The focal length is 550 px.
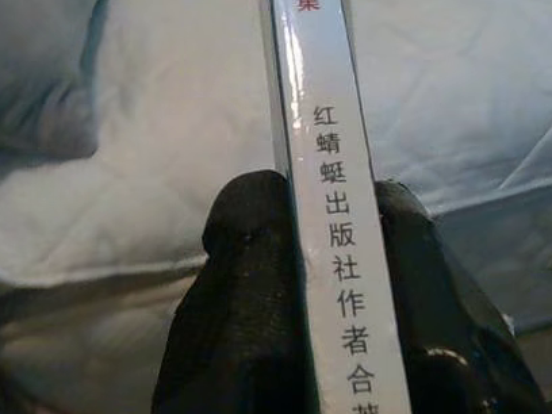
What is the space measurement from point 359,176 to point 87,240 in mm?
412

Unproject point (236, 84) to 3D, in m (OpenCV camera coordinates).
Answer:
(-0.038, -0.114, 0.508)

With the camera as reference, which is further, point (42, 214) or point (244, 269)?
point (42, 214)

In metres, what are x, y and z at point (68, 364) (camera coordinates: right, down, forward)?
(-0.182, 0.138, 0.493)

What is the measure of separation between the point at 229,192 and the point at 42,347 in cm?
45.3

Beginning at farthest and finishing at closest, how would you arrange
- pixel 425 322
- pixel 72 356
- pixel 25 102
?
pixel 72 356 → pixel 25 102 → pixel 425 322

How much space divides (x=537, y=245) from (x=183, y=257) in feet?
1.088

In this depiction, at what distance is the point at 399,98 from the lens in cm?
47.0

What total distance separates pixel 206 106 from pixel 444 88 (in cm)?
21.0

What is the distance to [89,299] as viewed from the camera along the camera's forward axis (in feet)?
1.517

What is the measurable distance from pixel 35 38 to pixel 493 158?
38.8cm

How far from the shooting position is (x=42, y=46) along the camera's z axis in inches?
17.31

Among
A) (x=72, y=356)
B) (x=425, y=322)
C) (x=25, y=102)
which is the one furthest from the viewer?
(x=72, y=356)

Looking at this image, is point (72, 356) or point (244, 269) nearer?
point (244, 269)

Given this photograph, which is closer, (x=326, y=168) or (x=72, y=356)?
(x=326, y=168)

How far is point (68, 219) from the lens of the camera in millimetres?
448

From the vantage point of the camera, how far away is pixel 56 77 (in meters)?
0.446

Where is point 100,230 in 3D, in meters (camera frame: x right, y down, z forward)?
(-0.141, 0.019, 0.447)

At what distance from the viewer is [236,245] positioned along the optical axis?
0.237 feet

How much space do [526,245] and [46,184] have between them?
1.431 feet

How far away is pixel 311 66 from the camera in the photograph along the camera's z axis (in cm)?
7.5

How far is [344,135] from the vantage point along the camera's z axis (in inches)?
2.77

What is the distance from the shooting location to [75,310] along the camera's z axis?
46.4cm
